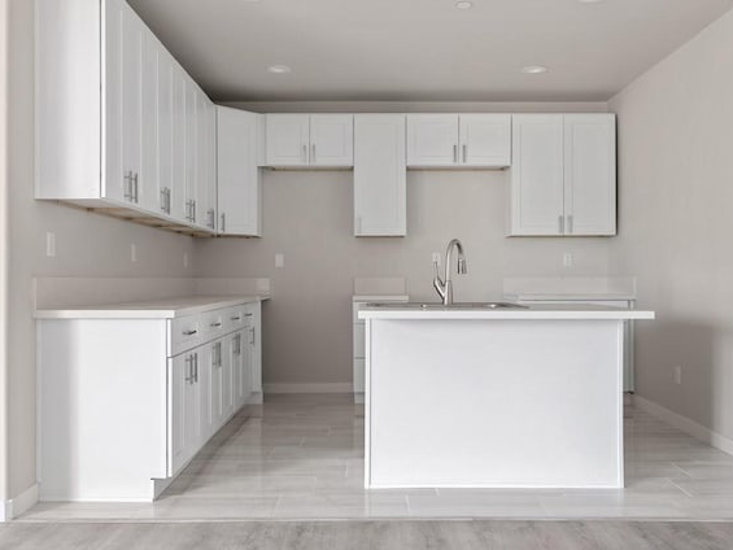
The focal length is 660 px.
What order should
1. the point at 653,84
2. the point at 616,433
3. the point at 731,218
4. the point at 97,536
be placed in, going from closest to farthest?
the point at 97,536 < the point at 616,433 < the point at 731,218 < the point at 653,84

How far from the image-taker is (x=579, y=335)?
10.4ft

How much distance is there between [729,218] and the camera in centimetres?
377

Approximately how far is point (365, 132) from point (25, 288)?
10.7ft

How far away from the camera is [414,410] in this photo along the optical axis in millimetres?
3183

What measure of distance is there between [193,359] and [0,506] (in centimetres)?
108

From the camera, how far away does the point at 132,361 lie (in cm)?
303

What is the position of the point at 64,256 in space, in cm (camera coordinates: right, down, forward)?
(-150, -9, 329)

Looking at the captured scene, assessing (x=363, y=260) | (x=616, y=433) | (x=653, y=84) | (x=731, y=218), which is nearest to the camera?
(x=616, y=433)

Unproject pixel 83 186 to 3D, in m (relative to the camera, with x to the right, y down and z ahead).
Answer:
(-1.28, -0.40, 2.98)

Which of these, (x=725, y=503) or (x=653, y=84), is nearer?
(x=725, y=503)

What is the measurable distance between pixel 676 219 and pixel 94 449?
383 cm

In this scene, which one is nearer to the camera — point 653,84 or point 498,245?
point 653,84

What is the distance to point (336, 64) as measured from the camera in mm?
4774

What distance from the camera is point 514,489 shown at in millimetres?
3154

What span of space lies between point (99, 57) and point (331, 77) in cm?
236

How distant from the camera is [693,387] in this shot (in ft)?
13.9

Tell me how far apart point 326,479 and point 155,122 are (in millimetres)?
2170

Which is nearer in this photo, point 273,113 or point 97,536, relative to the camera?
point 97,536

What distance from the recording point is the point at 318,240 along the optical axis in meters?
5.87

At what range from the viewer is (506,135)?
18.1ft

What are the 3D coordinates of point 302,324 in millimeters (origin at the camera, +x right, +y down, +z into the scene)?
(-567, 446, 5879)

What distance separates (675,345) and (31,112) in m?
4.11
